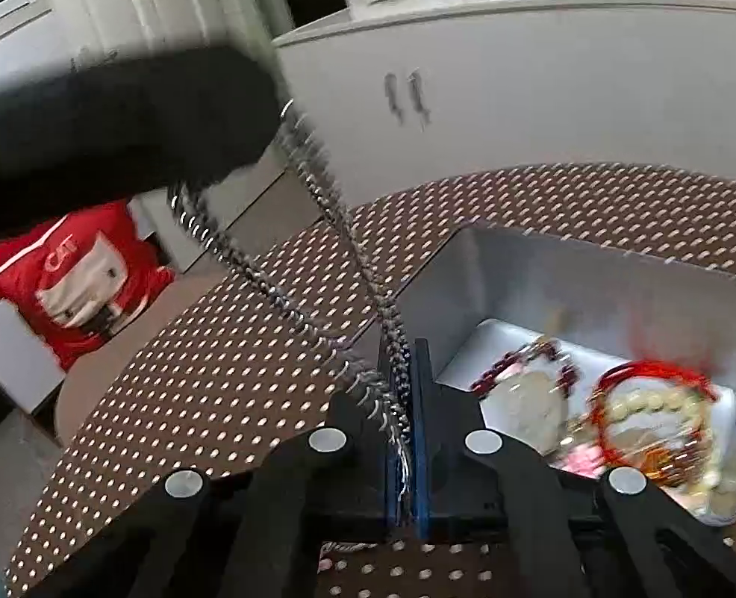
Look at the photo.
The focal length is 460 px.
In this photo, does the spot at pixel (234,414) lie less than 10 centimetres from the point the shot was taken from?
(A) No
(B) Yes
A
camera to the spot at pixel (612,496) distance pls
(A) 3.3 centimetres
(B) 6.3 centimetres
B
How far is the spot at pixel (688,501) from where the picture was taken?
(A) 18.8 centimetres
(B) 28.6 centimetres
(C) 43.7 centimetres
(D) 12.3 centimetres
D
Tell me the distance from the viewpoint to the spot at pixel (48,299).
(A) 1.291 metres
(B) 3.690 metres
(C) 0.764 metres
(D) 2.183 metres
C
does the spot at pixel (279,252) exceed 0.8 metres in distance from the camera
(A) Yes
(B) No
B
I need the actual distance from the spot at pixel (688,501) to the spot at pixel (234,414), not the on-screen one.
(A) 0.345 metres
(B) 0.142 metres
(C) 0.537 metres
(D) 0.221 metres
D
